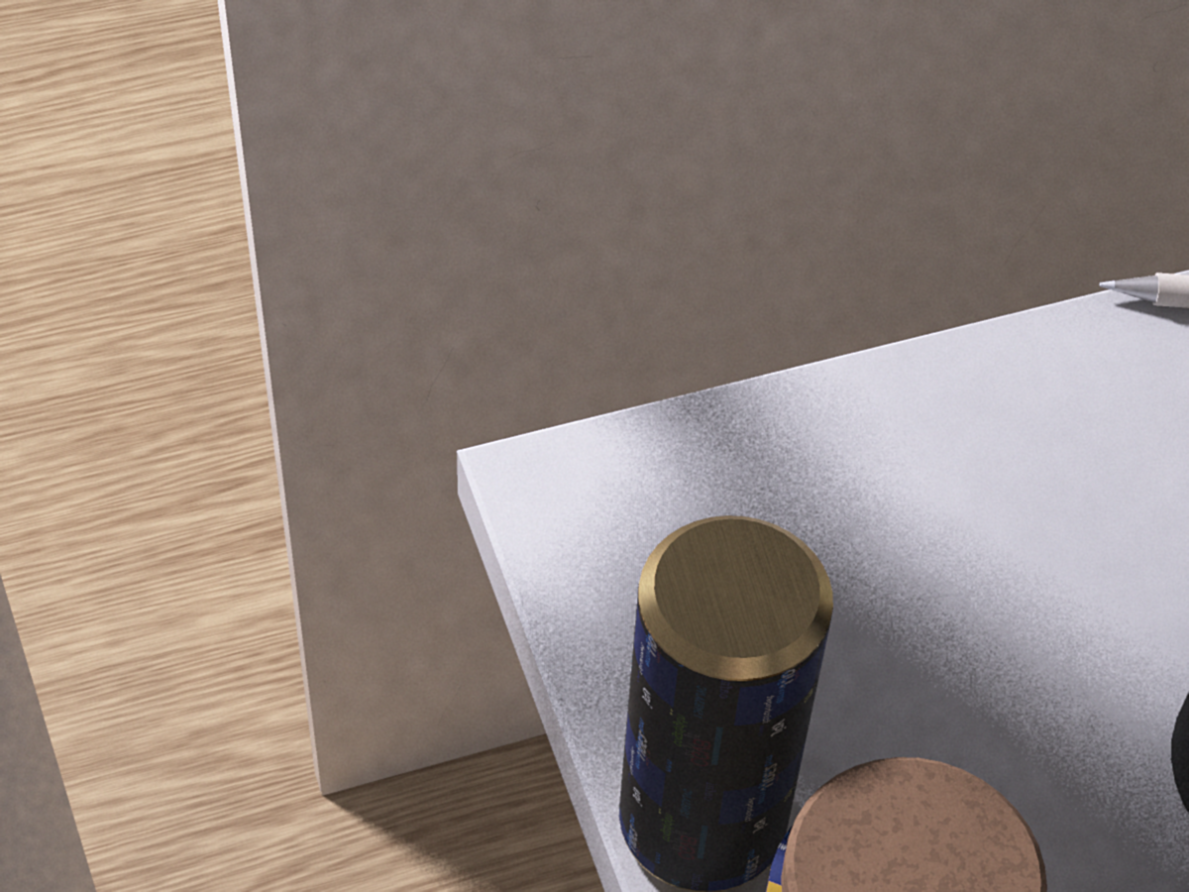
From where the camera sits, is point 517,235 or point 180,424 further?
point 180,424

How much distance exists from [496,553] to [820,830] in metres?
0.220

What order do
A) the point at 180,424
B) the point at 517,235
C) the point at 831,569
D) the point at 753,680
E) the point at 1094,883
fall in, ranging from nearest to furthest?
the point at 753,680, the point at 1094,883, the point at 831,569, the point at 517,235, the point at 180,424

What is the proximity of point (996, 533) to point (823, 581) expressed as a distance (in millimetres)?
190

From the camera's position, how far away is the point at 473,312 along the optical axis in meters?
1.337

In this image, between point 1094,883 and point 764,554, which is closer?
point 764,554

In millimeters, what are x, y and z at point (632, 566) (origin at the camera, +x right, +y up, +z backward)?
(13, -41, -801)

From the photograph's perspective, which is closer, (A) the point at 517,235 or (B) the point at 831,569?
(B) the point at 831,569

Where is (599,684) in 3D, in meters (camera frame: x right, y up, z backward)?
(0.002, -0.078, -0.772)

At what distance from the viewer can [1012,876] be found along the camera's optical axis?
60.9 centimetres

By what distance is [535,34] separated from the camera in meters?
1.181

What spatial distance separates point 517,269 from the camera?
1319mm

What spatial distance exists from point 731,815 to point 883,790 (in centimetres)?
7.4

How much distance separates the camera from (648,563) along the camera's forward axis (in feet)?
2.111

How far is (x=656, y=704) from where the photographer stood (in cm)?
65.2

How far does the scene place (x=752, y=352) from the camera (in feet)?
4.775

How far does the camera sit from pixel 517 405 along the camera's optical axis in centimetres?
141.9

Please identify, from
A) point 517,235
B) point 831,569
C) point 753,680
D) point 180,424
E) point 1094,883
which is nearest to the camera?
point 753,680

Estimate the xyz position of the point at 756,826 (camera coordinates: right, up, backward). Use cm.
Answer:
(4.8, -11.2, -69.6)

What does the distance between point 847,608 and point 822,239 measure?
62.3cm

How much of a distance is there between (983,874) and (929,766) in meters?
0.033

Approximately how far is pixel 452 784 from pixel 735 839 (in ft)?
3.418

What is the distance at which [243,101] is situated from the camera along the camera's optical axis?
1.152 metres
